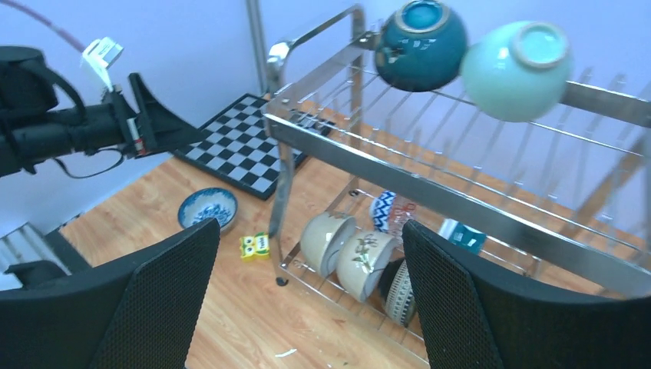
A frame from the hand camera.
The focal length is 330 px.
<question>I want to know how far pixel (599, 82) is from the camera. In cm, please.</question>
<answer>55.0 centimeters.</answer>
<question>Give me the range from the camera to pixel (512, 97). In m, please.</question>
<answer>0.358 meters.</answer>
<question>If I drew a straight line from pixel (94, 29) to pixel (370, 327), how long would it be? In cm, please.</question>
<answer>77.1 centimeters.</answer>
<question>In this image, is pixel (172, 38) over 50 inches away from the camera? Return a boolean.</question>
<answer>False</answer>
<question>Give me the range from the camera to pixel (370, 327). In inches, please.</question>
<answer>21.7 inches.</answer>
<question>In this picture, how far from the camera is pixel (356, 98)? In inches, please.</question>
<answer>22.2 inches.</answer>
